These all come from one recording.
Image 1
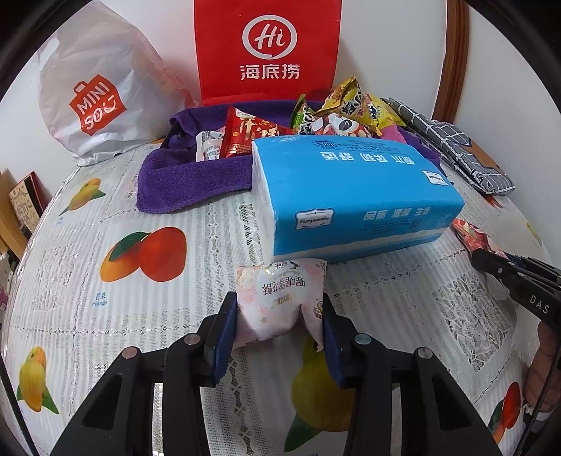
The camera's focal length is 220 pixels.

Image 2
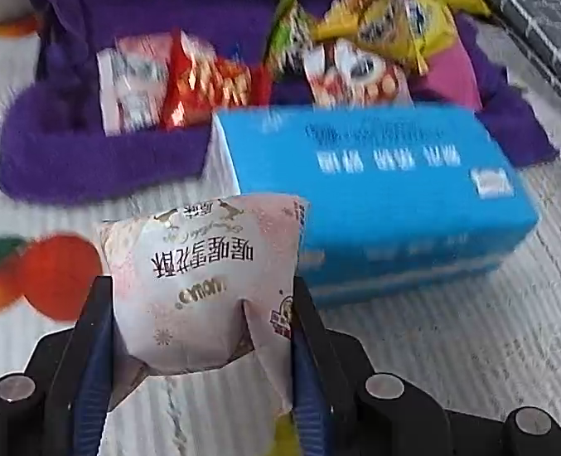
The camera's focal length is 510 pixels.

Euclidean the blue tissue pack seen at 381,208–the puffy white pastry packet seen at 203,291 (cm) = 12.9
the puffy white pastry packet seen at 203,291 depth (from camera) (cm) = 10.3
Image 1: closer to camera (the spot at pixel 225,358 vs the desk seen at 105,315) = spot at pixel 225,358
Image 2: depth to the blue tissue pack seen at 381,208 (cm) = 21.6
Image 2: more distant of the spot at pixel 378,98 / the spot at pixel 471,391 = spot at pixel 378,98
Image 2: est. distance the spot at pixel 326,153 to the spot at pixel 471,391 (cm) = 13.7
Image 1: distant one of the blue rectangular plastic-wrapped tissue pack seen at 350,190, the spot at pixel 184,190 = spot at pixel 184,190
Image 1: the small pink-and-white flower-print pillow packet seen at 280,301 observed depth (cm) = 10.1
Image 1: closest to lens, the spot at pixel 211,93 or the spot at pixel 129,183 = spot at pixel 129,183
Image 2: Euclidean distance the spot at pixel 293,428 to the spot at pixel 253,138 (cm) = 12.9
